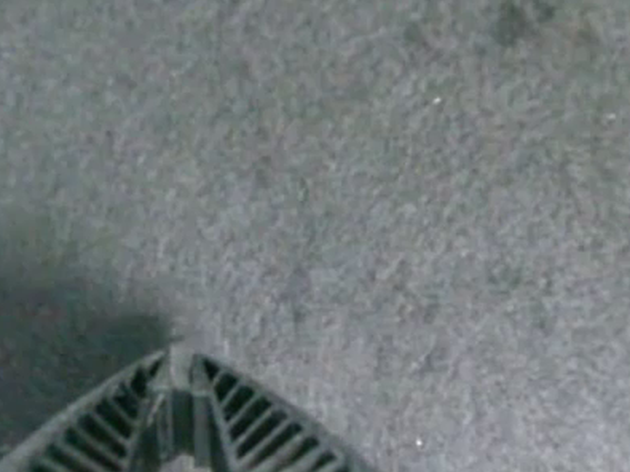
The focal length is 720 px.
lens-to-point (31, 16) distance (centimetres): 13
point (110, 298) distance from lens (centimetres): 13
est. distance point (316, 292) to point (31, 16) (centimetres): 7
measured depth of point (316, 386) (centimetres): 13
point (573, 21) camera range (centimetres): 14
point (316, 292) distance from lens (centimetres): 13
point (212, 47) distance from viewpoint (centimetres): 13
